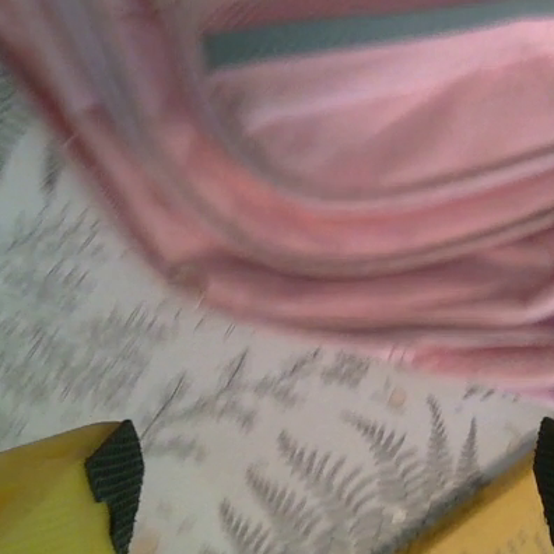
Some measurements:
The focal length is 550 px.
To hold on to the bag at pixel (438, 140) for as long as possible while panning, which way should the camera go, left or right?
right
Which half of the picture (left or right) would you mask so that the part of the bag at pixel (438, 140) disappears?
right
